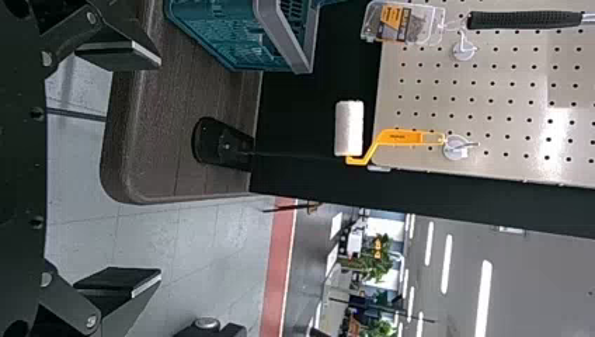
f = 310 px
the roller near (350, 128) depth from viewpoint ... 453 millimeters.
distance from camera to pixel (373, 103) ... 609 millimeters.
farther object (pixel (466, 141) | pixel (298, 111)) ... Pixel (298, 111).
pixel (466, 139) observed depth ... 506 millimeters.
nearer the camera, pixel (574, 259) or pixel (444, 129) ... Pixel (444, 129).
